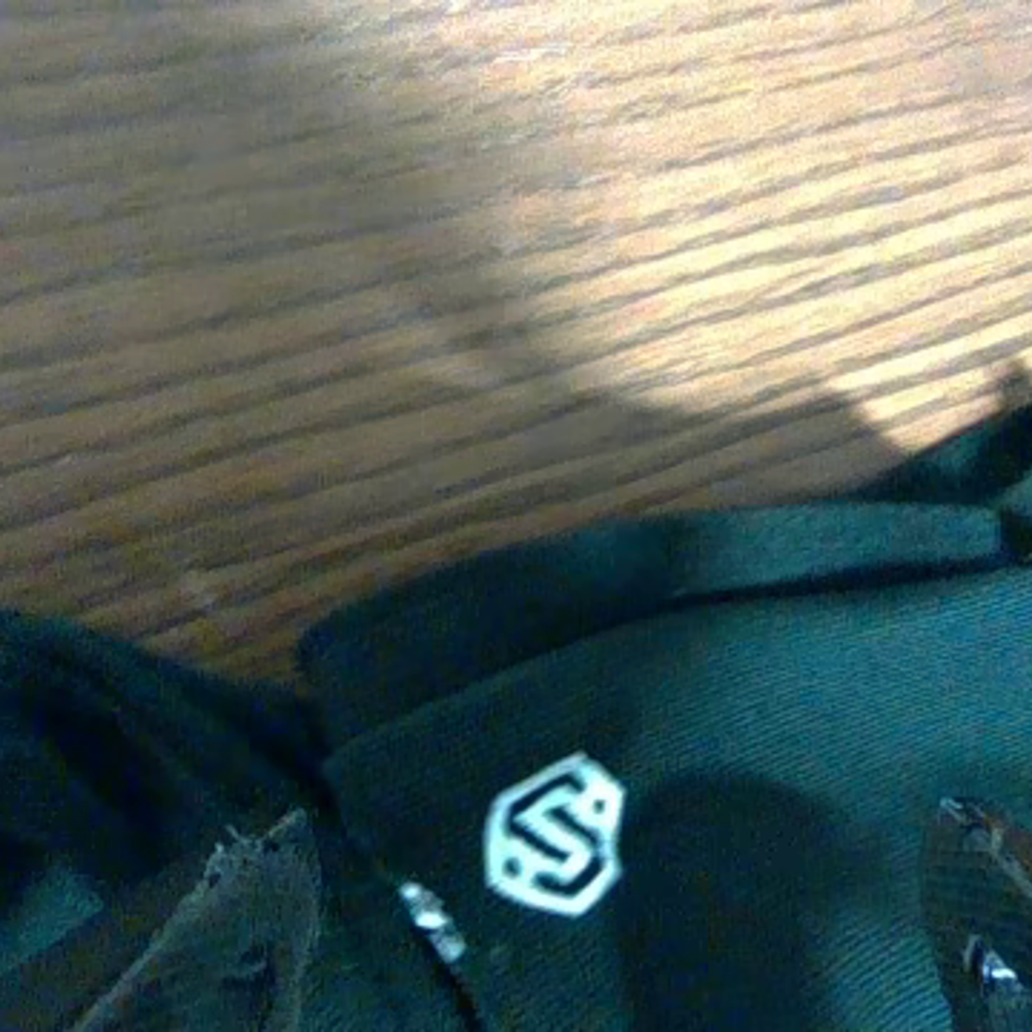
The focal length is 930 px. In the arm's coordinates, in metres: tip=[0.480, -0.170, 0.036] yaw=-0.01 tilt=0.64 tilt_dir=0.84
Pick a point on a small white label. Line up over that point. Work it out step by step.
Small white label: at (554, 815)
Spot straight below the gripper: (539, 791)
Gap right in the image ≈ 0.002 m
Gap up in the image ≈ -0.003 m
Image right, in the arm's axes = (cos(yaw), sin(yaw)) = (cos(-0.01), sin(-0.01)) = (1.000, -0.010)
Image up, in the arm's axes = (-sin(yaw), cos(yaw)) = (0.010, 1.000)
Move = gap right * image right + gap up * image up = 0.002 * (1.000, -0.010) + (-0.003) * (0.010, 1.000) = (0.002, -0.003) m
Target = tip + move = (0.480, -0.170) + (0.002, -0.003) = (0.482, -0.173) m
Distance to move = sqrt(0.002^2 + (-0.003)^2) = 0.004 m
Lined up before moving (within 0.02 m)? 0.004 < 0.02, so yes
